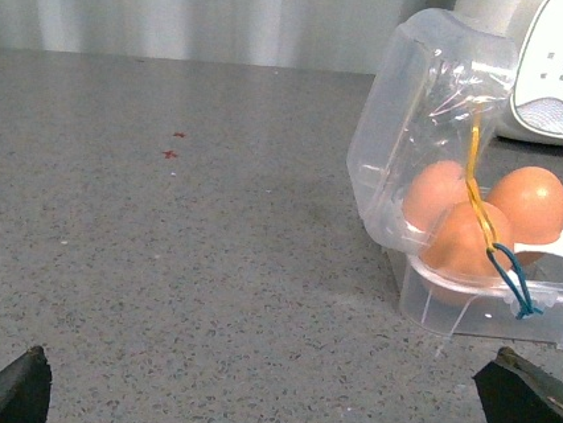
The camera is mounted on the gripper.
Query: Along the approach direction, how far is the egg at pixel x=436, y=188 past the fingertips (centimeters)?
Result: 13.2 cm
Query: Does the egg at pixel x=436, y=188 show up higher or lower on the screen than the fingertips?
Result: higher
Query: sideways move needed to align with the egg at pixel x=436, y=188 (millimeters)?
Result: 85 mm to the right
